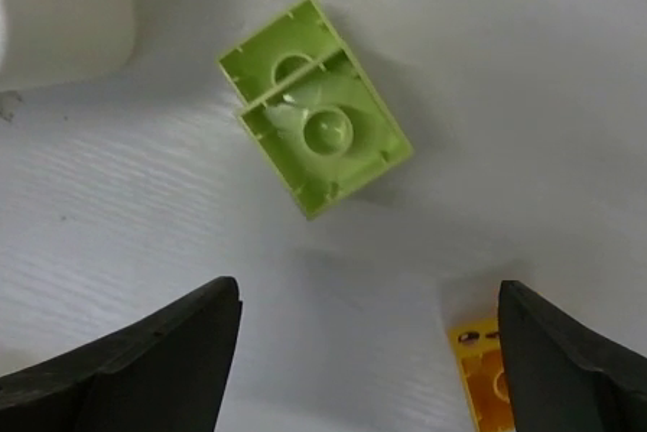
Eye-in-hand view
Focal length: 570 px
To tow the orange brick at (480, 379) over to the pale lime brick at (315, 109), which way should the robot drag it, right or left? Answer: left
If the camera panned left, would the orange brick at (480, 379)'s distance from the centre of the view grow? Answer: yes
